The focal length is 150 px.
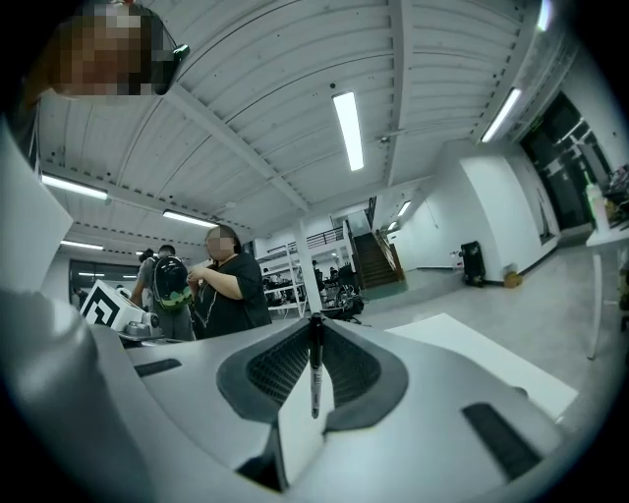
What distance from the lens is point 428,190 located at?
10.147ft

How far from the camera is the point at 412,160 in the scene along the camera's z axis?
2.393 m

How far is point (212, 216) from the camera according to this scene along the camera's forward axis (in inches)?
112.30

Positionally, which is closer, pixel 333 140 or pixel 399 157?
pixel 333 140

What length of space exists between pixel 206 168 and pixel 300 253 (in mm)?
2450

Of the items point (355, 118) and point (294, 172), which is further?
point (294, 172)

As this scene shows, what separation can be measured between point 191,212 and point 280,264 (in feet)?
7.494

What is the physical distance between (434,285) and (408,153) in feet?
8.974

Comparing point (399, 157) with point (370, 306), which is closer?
point (399, 157)

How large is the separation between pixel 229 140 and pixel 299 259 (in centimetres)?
262.0

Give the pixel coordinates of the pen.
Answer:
(315, 364)

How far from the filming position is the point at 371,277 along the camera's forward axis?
420.8 centimetres

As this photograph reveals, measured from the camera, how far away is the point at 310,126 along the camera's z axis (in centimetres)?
155.1

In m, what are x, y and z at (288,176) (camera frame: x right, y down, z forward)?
(-0.488, -1.280, 2.430)

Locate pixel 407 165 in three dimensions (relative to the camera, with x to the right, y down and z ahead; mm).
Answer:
(1875, -1723, 2538)

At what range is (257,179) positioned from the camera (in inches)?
89.40

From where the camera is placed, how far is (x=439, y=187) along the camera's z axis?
2606 millimetres

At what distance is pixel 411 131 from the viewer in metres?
1.582
